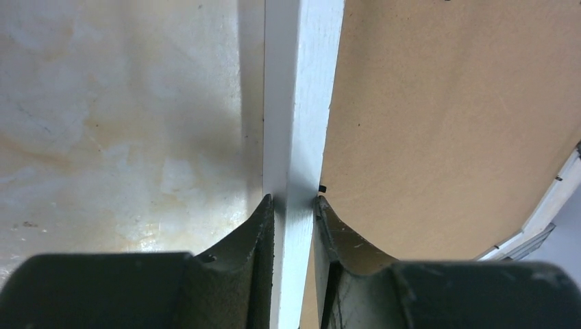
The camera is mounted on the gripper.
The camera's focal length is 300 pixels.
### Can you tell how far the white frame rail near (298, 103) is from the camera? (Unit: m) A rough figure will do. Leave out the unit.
0.11

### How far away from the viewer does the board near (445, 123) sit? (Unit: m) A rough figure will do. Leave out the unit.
0.22

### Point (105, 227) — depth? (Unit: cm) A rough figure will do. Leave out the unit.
12

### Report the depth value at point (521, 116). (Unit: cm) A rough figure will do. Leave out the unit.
27

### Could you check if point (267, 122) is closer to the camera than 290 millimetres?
Yep.

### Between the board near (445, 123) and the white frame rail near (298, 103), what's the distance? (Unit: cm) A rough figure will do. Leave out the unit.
15

